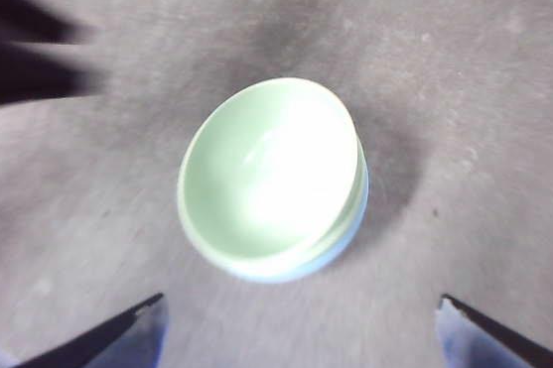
- Can you confirm the top green bowl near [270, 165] lies to the right of the end effector? Format: JSON
- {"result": false}
- how much further forward from the fingertips to the top green bowl
Report lengths in inches. Format: JSON
- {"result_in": 10}
